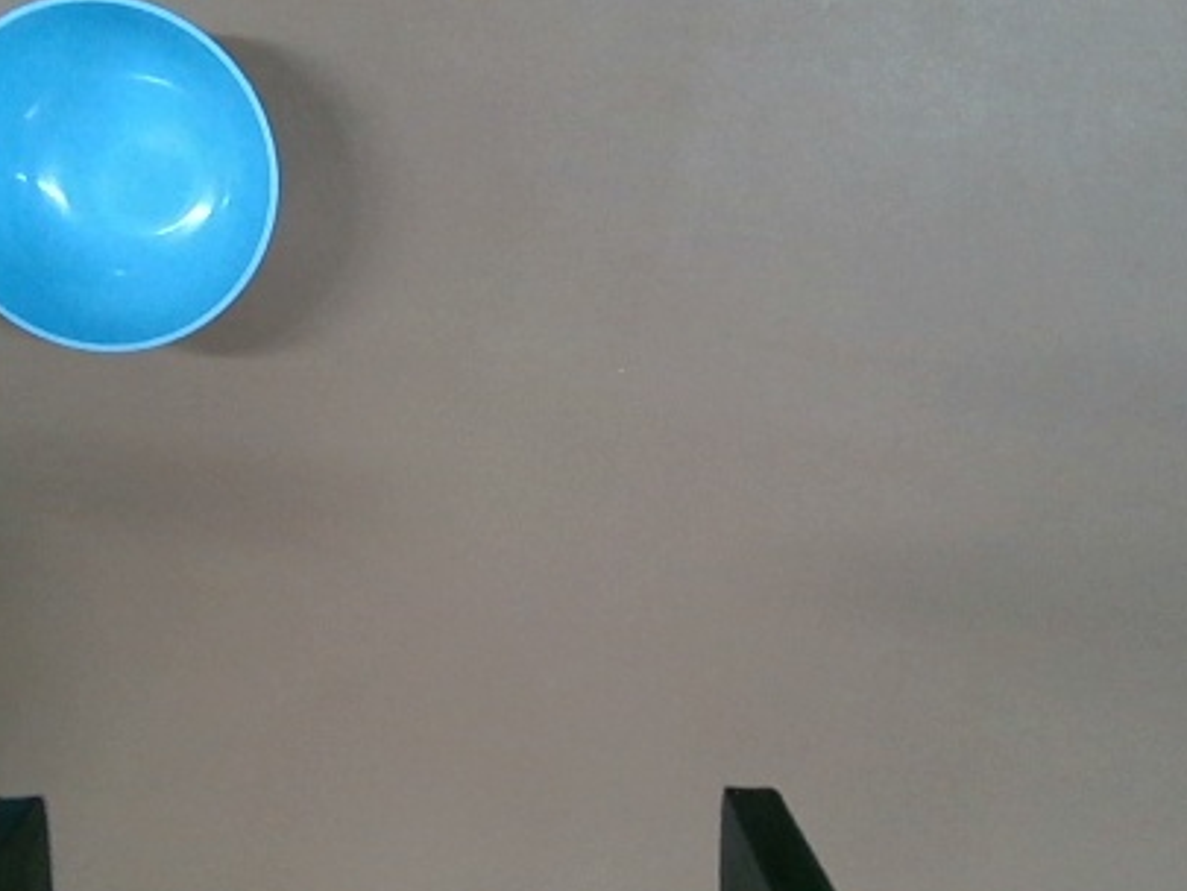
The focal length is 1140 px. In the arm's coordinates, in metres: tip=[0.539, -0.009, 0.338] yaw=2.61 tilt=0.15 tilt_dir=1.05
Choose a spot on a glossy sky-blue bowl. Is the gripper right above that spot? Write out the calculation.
Glossy sky-blue bowl: pixel (98, 139)
Where the gripper would land: (437, 342)
Offset right in the picture ≈ -0.139 m
Offset up in the picture ≈ 0.091 m
Picture right, in the arm's axes = (cos(yaw), sin(yaw)) = (cos(2.61), sin(2.61)) = (-0.862, 0.507)
Picture up, in the arm's axes = (-sin(yaw), cos(yaw)) = (-0.507, -0.862)
Move = offset right · picture right + offset up · picture up = -0.139 · (-0.862, 0.507) + 0.091 · (-0.507, -0.862) = (0.074, -0.149) m
Target = tip + move = (0.539, -0.009) + (0.074, -0.149) = (0.613, -0.158) m
Length of the move = √(0.074² + (-0.149)²) = 0.166 m
Lined up (within 0.02 m)? 0.166 ≥ 0.02, so no
